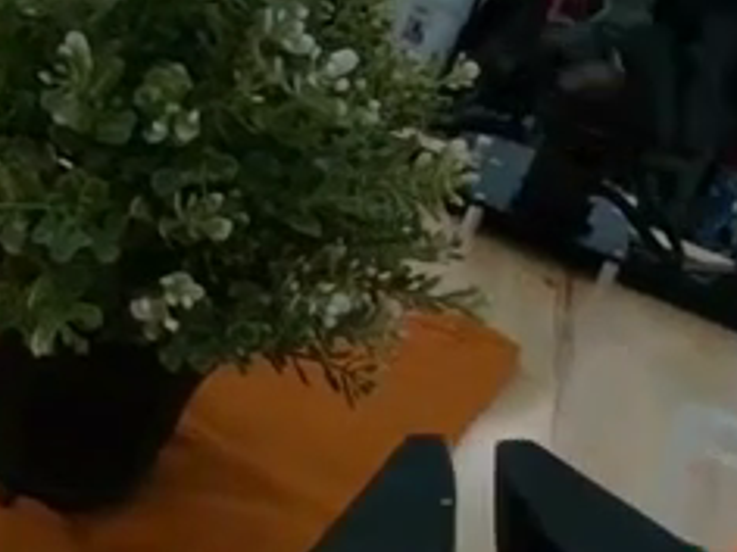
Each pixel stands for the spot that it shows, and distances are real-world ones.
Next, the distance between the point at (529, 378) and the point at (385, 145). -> I get 30.9 cm.
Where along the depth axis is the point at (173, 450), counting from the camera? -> Somewhere near 37.8 cm.
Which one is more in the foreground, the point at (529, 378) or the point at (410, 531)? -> The point at (410, 531) is in front.
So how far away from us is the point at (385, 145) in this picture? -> The depth is 27.6 cm.
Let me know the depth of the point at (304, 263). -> The depth is 27.8 cm.
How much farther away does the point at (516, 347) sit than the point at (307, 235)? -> My estimate is 30.5 cm.
